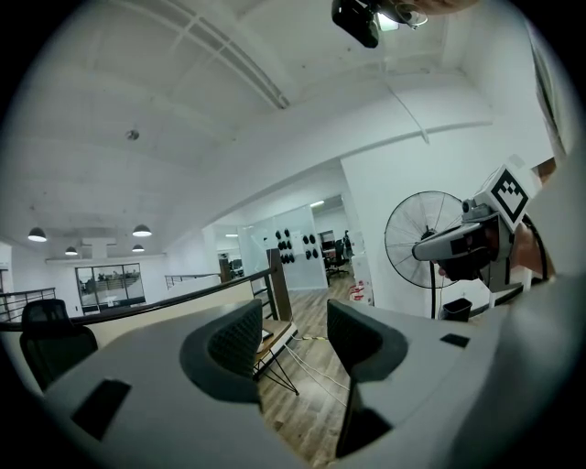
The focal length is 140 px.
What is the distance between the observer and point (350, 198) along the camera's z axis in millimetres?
3285

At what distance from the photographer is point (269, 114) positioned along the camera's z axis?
6.402 ft

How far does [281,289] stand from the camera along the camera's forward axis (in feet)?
6.518

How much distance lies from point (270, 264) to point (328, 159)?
160.7 cm

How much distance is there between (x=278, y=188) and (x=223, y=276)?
7.039 ft

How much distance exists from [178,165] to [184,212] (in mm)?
1379

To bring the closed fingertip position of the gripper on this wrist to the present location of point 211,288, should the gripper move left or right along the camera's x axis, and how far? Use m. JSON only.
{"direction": "left", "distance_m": 0.773}

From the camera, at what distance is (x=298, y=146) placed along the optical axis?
1709 mm

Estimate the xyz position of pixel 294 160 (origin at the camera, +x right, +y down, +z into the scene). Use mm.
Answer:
(-33, -960, 1743)

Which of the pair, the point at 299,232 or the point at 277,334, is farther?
the point at 299,232

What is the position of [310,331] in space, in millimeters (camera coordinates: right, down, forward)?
(209, 1486, 1788)

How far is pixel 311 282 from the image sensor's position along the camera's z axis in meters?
3.806

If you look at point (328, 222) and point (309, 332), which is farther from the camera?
point (328, 222)

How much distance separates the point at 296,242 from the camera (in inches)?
158.11

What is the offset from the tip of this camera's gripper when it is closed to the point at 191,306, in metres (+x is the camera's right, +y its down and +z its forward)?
(-0.806, 0.517, 0.713)

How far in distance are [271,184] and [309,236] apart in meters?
2.219

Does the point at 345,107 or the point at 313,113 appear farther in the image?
the point at 313,113

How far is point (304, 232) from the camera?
12.824ft

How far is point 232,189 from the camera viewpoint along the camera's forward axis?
2.317 m

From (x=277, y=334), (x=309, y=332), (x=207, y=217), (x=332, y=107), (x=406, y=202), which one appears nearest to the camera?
(x=277, y=334)

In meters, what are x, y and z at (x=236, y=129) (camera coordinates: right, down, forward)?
(-1.197, -2.035, 2.249)

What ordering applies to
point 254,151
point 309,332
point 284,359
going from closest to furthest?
point 284,359
point 309,332
point 254,151

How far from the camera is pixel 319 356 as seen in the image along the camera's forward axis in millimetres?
1230

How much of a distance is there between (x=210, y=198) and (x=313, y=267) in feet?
10.294

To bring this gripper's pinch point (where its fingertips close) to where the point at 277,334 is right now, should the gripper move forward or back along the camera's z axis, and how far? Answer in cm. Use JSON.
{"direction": "forward", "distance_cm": 62.7}

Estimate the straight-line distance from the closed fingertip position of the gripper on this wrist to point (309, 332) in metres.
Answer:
2.207

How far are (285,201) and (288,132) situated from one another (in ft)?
7.855
